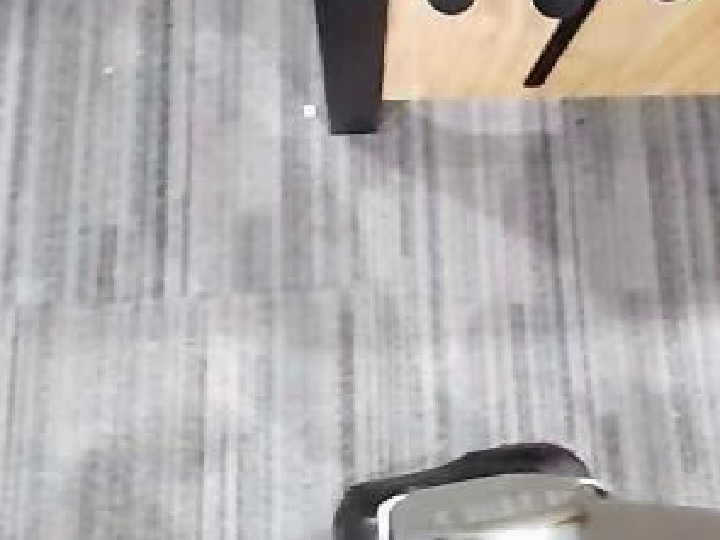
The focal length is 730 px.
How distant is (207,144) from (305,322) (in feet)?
0.550

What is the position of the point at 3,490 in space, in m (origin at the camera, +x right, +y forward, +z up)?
(-0.242, 0.610, -0.150)

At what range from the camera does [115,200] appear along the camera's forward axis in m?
0.636

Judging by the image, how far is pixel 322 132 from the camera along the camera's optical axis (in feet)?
2.096

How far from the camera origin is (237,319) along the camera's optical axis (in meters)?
0.620

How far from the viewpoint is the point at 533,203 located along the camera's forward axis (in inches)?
24.61

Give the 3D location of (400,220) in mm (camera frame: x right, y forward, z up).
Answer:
(34, 628, 42)

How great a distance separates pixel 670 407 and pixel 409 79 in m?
0.349

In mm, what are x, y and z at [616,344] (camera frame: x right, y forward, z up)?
(217, 606, -65)

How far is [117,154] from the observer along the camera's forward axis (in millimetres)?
641

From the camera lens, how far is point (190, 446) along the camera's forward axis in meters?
0.609

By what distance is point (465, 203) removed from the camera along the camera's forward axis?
627 millimetres

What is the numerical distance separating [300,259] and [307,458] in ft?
0.504

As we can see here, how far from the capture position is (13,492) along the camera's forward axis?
609mm

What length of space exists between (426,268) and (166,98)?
0.844 feet

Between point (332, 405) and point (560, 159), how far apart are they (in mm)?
281

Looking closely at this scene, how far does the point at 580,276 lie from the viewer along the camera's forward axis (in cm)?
61.5

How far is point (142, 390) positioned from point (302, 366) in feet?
0.379
